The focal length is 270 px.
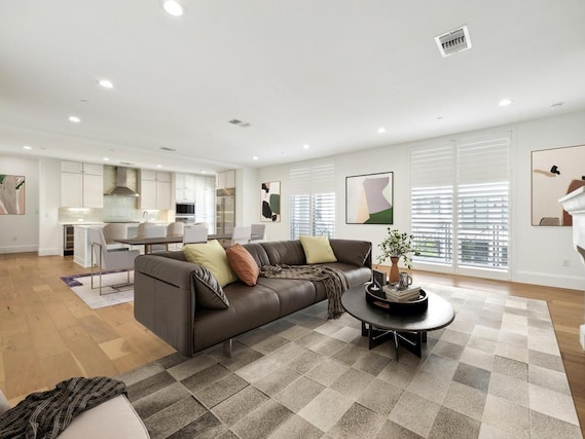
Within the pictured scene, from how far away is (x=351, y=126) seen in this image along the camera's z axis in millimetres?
4564

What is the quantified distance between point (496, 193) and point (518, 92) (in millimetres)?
1811

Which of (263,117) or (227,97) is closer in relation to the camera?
(227,97)

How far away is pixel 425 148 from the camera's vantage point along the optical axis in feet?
17.4

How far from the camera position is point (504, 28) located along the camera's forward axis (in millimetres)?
2157

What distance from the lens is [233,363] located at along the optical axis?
2.03m

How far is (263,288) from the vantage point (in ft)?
8.18

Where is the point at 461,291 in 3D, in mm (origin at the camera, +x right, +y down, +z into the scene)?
(2393, 1021, 3851)

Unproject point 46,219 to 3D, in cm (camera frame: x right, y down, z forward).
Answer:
(-643, 0, 712)

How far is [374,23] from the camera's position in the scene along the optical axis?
210 centimetres

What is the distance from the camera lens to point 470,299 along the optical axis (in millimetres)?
3486

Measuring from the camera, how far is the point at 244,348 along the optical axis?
225 cm

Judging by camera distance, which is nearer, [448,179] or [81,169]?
[448,179]

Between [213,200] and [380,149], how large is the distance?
6.83 meters

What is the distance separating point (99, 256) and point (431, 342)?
14.6 feet

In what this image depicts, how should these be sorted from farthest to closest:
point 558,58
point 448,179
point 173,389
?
1. point 448,179
2. point 558,58
3. point 173,389

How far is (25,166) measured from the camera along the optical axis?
24.3 feet

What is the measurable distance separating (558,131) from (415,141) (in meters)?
2.05

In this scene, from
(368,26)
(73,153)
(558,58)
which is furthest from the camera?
(73,153)

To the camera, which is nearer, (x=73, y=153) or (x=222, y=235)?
(x=222, y=235)

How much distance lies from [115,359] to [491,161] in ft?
18.7

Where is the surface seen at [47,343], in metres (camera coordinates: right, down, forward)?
(-2.09, 1.06, 2.33)

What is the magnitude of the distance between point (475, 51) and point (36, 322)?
16.4 ft
